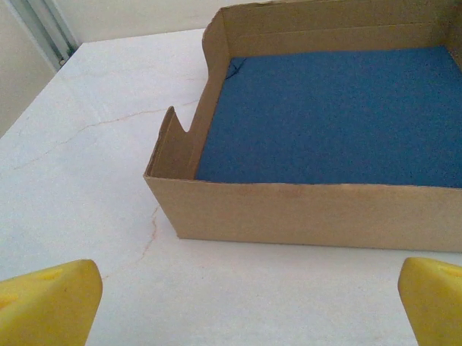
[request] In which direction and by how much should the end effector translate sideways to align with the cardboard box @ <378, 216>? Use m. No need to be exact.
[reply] 0.06 m right.
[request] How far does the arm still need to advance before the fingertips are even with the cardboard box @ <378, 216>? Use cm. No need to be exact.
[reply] Approximately 4 cm.
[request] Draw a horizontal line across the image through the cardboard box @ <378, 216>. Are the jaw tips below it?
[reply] Yes.
